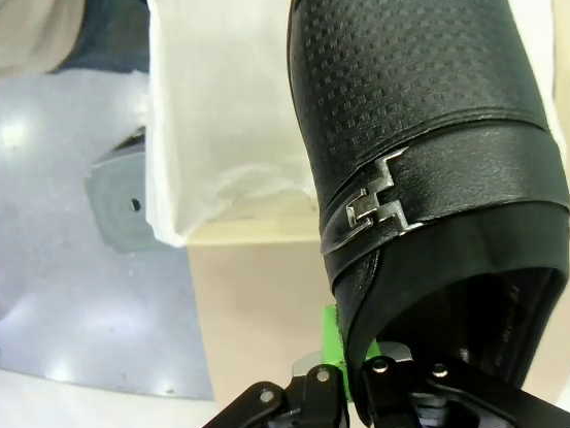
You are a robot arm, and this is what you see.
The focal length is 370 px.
> Next: pixel (61, 412) or pixel (74, 219), which is closer to the camera?
Pixel (74, 219) is closest.
> Next: pixel (288, 423) or pixel (108, 252), which is closer to the camera?
Pixel (288, 423) is closest.
> Next: pixel (153, 359) or pixel (69, 25), which is closer to the camera?
Pixel (69, 25) is closest.
> What's the distance to pixel (144, 357) from the camera position?
About 1.62 m from the camera.
